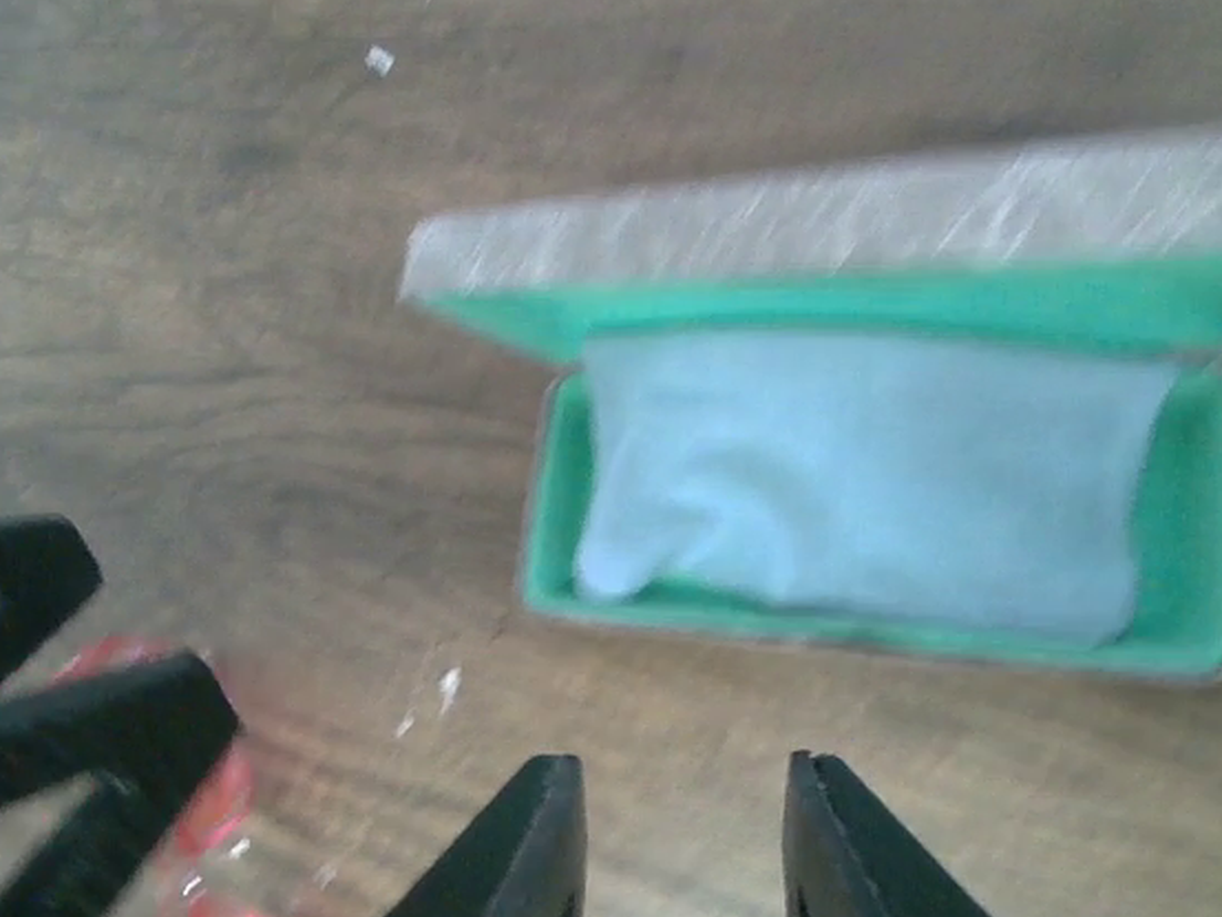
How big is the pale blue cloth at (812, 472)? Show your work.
Real size ≈ 12.3 cm
Endpoints: (597, 454), (1132, 501)
Apparent size = √((1132 − 597)² + (501 − 454)²) = 537 px
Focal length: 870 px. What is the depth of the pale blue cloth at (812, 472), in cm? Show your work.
Depth = focal length × real size ÷ apparent size = 870 × 12.3 ÷ 537 = 19.9 cm
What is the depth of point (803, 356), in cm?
19.7
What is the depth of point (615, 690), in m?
0.23
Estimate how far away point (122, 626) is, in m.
0.30
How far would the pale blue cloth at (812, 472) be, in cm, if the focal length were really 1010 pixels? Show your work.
Depth = focal length × real size ÷ apparent size = 1010 × 12.3 ÷ 537 = 23.1 cm
